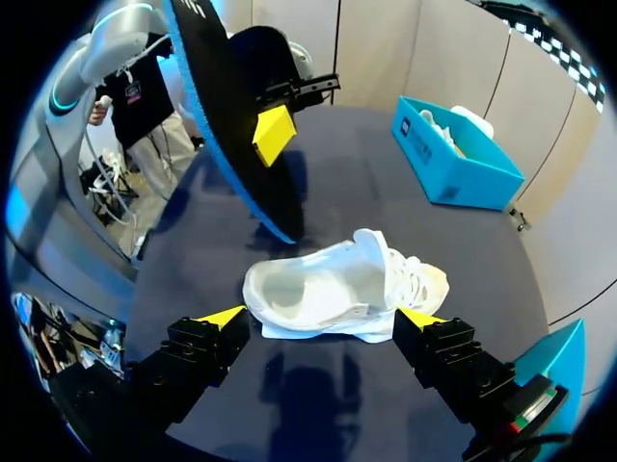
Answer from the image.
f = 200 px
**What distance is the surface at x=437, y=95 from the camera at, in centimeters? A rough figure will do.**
I'd estimate 125 cm.

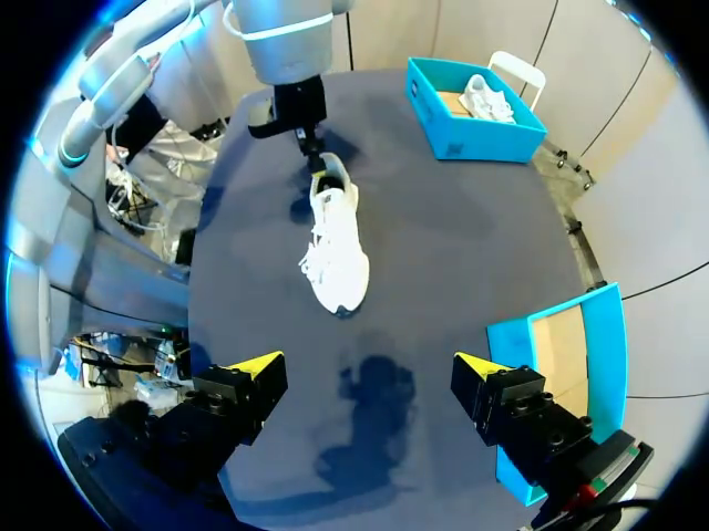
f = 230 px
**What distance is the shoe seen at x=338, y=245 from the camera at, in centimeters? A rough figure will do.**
I'd estimate 37 cm.

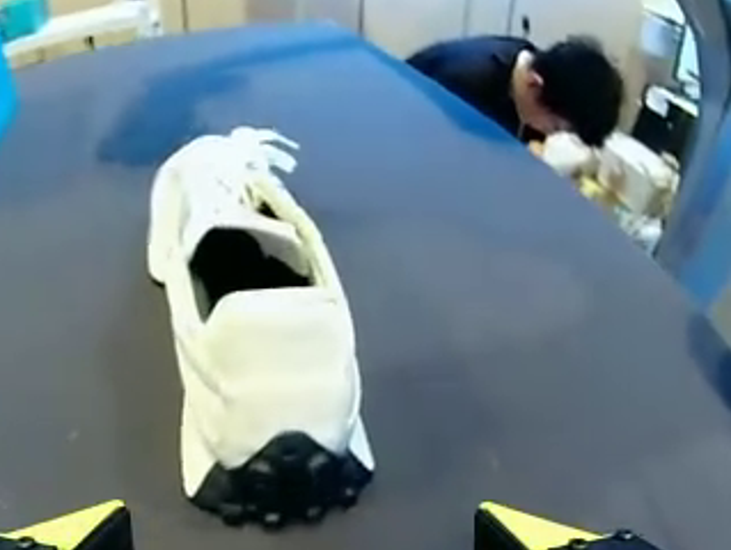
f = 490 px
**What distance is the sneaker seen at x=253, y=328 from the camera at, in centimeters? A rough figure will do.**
I'd estimate 14 cm.

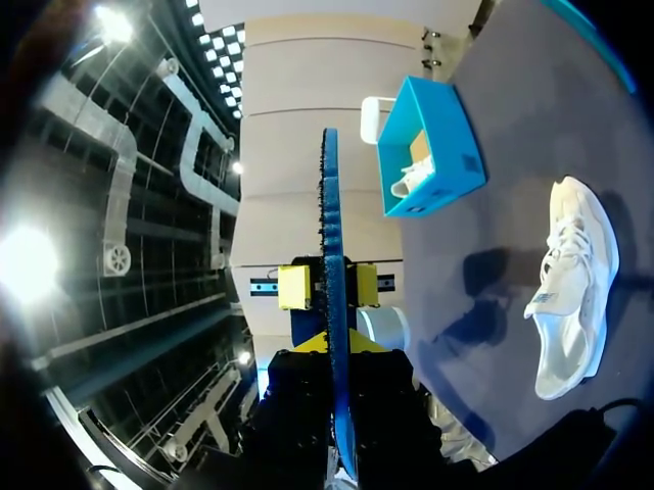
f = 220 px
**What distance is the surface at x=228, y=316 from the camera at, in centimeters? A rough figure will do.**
I'd estimate 625 cm.

